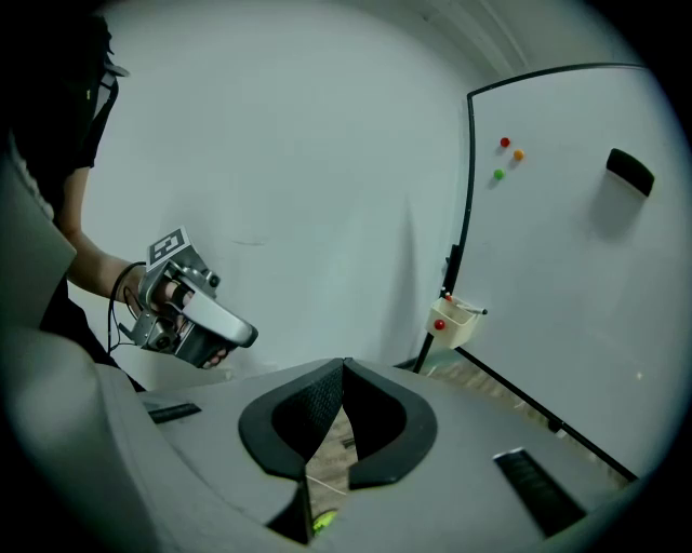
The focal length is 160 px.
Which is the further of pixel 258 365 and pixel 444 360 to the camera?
pixel 444 360

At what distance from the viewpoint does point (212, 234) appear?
1.742 feet

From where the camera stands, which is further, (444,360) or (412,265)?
(444,360)

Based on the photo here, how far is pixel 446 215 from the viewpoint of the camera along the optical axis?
97.3 cm

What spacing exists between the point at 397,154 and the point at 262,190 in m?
0.687

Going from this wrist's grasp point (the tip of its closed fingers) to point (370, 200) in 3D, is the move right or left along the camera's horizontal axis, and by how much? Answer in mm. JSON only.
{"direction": "right", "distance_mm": 122}

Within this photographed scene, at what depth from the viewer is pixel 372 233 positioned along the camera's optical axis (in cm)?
80.2

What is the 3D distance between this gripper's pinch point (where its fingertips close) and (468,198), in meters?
0.564

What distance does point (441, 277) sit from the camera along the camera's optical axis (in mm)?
1130

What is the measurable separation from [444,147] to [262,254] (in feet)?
4.169

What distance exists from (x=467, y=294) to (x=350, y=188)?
2.067 ft

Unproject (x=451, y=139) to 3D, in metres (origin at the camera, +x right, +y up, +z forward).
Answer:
(0.727, 0.942, 0.822)

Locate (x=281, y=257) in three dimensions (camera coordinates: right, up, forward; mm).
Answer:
(-276, 76, 667)

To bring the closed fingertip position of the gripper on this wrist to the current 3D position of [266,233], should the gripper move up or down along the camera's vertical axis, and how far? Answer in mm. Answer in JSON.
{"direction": "up", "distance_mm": 222}

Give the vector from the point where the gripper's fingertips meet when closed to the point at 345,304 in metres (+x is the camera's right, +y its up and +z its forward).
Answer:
(0.001, -0.100, 0.752)

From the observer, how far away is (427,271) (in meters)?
1.044

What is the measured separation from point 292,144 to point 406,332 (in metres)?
1.320

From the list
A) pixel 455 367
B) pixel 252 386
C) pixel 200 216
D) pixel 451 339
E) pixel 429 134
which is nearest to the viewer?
pixel 252 386

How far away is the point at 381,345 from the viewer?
1078 mm

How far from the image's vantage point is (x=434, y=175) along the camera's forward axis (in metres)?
0.846

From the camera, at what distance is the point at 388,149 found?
0.698m

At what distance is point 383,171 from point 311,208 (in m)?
0.411

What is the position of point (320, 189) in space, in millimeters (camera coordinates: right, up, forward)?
(-111, 367, 646)

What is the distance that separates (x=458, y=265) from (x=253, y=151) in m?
0.850

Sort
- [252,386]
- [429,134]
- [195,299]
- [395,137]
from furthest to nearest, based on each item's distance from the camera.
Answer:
[429,134] > [395,137] > [195,299] > [252,386]

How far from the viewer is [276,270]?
0.673 m
